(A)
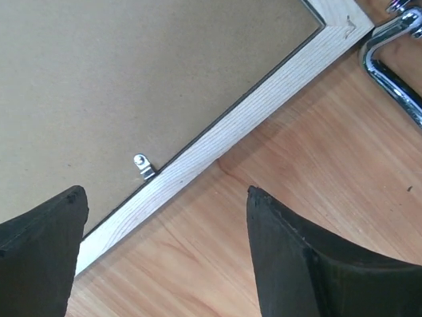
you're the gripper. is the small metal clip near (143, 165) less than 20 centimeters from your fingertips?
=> yes
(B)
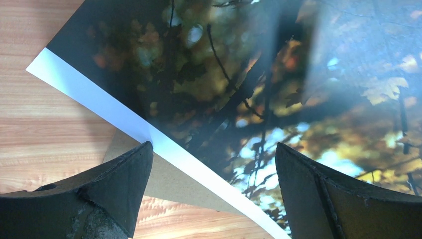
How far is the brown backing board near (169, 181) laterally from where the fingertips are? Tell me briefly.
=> 3.5 centimeters to the left, approximately.
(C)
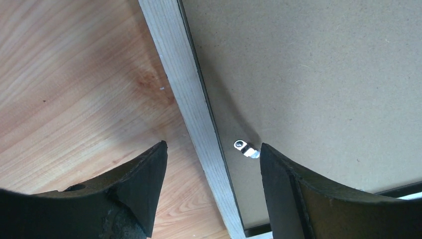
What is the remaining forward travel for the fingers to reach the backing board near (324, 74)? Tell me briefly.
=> The backing board near (324, 74): 2.4 centimeters.
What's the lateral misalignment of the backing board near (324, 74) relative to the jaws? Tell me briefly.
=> 6.8 centimeters to the right or so.
